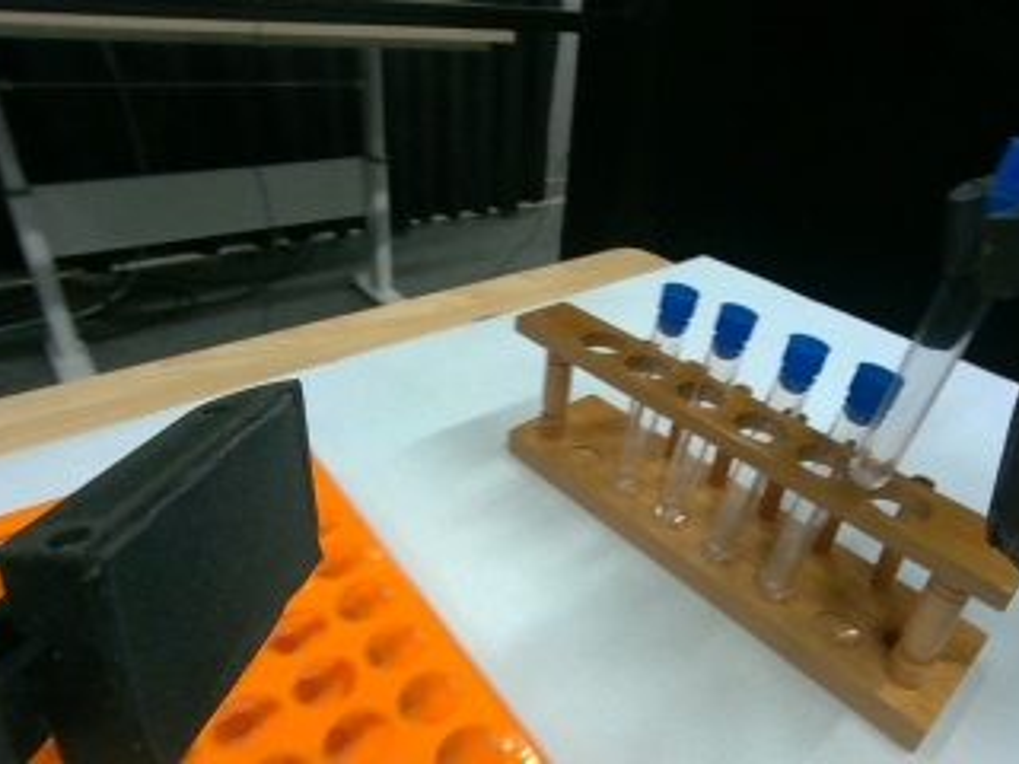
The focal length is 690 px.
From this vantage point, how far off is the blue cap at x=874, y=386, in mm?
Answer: Relative to the camera, the blue cap at x=874, y=386 sits at a depth of 247mm.
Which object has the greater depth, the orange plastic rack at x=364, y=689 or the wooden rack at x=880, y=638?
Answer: In this photo, of the orange plastic rack at x=364, y=689 and the wooden rack at x=880, y=638, the more distant one is the wooden rack.
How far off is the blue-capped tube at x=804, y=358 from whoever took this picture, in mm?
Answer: The blue-capped tube at x=804, y=358 sits 263mm from the camera.
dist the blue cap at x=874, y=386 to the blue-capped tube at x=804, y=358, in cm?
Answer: The distance of the blue cap at x=874, y=386 from the blue-capped tube at x=804, y=358 is about 3cm.
